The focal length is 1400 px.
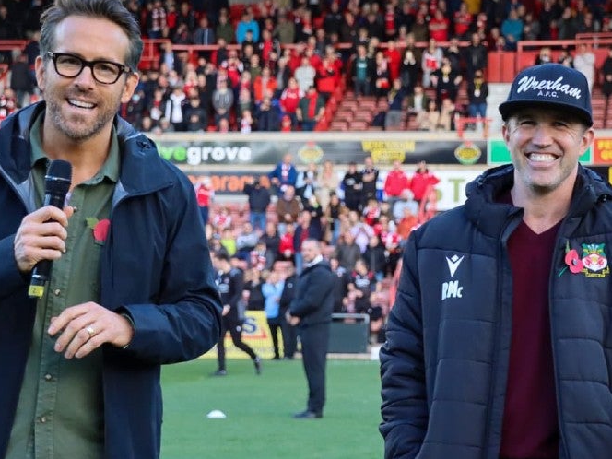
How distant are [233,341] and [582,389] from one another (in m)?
19.7

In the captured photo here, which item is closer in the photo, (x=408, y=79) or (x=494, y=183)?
(x=494, y=183)

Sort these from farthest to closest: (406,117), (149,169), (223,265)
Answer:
(406,117) → (223,265) → (149,169)

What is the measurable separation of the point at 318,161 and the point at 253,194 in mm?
2045

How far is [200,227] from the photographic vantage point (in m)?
4.05

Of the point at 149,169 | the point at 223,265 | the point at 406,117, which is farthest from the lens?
the point at 406,117

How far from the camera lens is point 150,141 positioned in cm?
412

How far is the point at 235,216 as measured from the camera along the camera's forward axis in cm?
3264

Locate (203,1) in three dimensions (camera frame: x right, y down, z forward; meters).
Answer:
(-3.02, -6.70, 41.02)

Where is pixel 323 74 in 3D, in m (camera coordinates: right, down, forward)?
(0.44, -3.97, 35.71)

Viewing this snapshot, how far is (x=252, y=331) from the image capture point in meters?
27.1

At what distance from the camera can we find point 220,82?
34863mm

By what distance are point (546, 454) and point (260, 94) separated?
31718 mm

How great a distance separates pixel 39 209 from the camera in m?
3.51

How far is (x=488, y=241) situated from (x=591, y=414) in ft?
1.96

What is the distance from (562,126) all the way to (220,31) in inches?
1407

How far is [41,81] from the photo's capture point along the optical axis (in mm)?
3896

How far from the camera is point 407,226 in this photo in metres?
29.7

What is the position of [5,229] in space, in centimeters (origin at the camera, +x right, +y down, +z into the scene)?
(-82, 0, 378)

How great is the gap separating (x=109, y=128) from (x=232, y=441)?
32.8 ft

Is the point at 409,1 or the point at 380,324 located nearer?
the point at 380,324

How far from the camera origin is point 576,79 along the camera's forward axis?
4177 mm

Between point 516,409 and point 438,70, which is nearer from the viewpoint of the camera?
point 516,409
